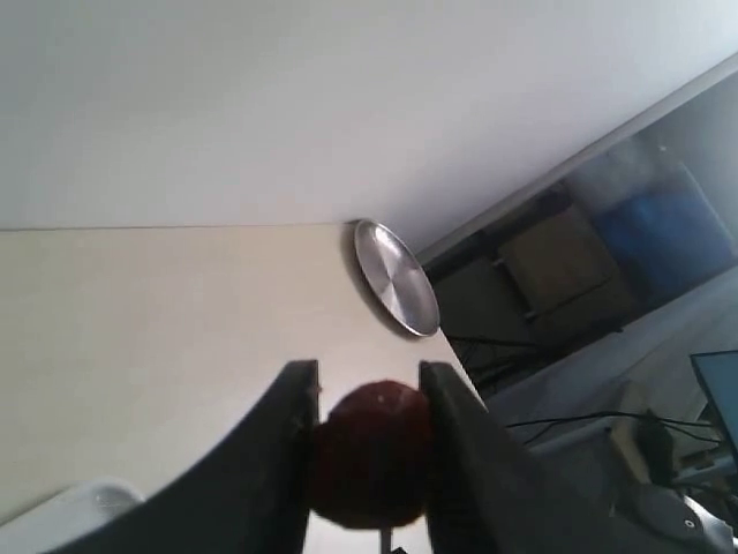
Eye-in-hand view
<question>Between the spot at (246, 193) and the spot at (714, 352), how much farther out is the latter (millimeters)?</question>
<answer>1412</answer>
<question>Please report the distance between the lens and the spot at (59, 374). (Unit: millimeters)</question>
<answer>366</answer>
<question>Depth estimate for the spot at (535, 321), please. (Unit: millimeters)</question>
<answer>3967</answer>
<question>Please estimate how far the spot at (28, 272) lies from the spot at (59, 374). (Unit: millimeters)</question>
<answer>74</answer>
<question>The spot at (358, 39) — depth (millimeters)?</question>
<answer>410</answer>
